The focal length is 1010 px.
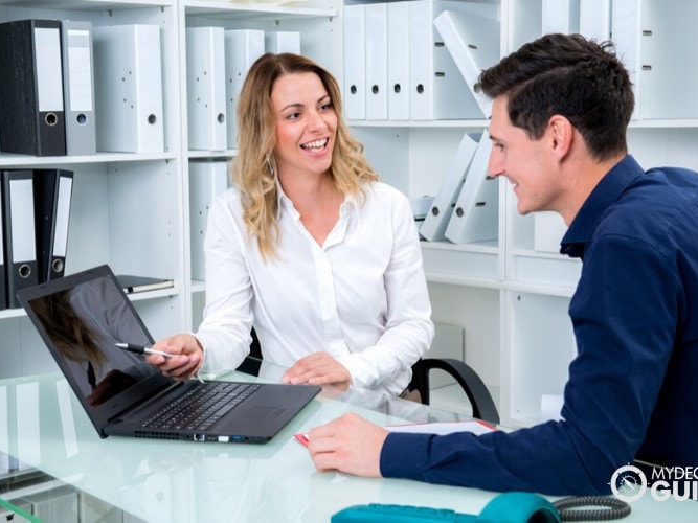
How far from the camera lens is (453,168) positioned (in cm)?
306

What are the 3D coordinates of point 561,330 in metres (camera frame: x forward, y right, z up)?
(3.04, 0.64, -0.21)

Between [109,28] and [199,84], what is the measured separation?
11.5 inches

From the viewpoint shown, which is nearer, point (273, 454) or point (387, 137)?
point (273, 454)

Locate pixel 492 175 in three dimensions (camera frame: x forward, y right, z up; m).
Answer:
(1.59, 0.23, 0.14)

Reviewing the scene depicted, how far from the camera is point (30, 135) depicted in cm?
255

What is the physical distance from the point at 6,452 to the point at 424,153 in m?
2.25

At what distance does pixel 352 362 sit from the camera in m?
2.11

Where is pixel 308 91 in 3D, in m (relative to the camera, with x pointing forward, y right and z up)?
(2.43, -0.10, 0.41)

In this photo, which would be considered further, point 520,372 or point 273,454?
point 520,372

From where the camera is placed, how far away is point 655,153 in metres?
2.90

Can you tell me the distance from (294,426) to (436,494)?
0.37 m

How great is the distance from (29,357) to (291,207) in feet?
3.33

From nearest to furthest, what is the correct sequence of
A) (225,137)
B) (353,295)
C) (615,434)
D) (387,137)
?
(615,434) < (353,295) < (225,137) < (387,137)

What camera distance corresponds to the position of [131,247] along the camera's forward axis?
117 inches

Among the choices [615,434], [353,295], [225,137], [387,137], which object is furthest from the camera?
[387,137]

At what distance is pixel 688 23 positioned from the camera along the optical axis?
8.65ft

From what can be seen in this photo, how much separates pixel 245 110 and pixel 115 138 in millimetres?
518

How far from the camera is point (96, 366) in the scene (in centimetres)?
162

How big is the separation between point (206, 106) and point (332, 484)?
5.86ft

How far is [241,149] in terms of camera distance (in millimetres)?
2469

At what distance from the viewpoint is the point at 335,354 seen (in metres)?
2.36

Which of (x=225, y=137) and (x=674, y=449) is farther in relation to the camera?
(x=225, y=137)
